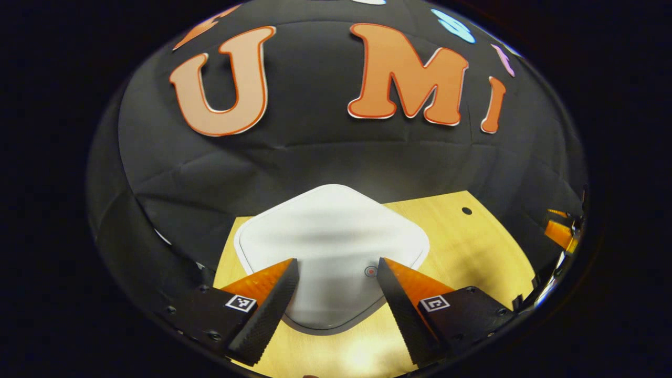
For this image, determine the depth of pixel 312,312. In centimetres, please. Around 12.8 cm
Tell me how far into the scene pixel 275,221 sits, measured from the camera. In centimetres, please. Around 24.2 cm
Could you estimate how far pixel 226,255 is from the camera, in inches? Around 19.3 in
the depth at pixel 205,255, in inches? Around 23.6 in
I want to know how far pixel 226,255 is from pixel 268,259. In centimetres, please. Around 47.6 cm
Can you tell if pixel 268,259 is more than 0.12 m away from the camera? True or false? True
